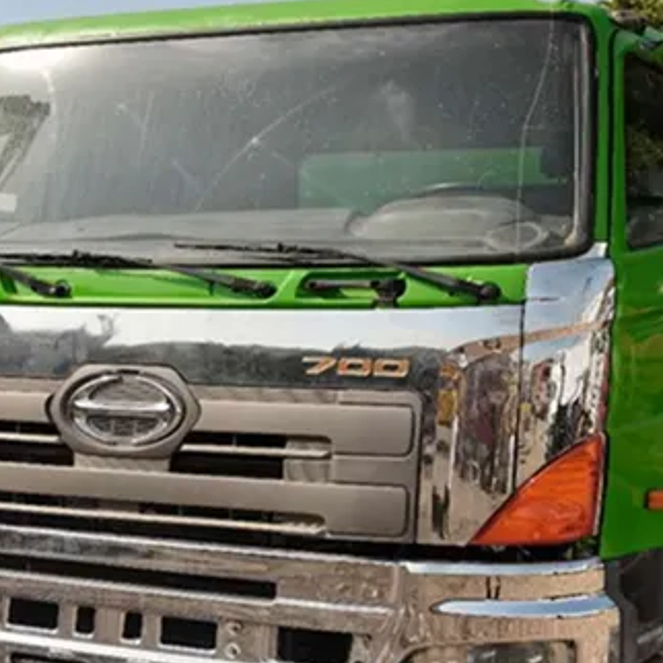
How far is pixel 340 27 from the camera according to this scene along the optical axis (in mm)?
3909

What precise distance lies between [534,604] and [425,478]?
397mm

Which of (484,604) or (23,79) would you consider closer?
(484,604)

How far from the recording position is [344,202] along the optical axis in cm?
368

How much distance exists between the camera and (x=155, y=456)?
3.45 m

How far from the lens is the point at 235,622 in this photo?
338 centimetres

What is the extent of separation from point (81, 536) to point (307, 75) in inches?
58.9

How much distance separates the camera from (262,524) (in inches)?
133

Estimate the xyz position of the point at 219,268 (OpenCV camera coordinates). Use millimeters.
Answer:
(-306, -172, 3533)

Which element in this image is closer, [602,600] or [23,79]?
[602,600]

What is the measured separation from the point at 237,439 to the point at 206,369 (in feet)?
0.66

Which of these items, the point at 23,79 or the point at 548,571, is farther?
the point at 23,79

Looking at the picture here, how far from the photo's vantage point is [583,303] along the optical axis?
3296 millimetres

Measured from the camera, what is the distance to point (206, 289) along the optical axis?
137 inches

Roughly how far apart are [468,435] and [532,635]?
0.50m

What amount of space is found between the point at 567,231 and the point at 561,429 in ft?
1.75

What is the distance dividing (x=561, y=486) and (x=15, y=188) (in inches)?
76.6

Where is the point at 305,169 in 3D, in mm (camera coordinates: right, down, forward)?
(-76, -473, 3774)

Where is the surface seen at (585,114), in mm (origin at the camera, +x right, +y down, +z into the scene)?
(699, -599, 3569)

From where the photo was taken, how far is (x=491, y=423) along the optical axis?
3.23 metres

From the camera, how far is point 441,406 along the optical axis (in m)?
3.24
